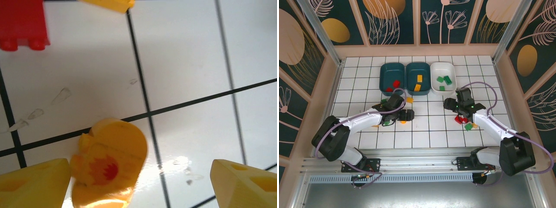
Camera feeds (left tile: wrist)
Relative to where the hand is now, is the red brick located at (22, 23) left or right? Left!
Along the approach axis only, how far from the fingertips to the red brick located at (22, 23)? About 4.6cm, forward only.
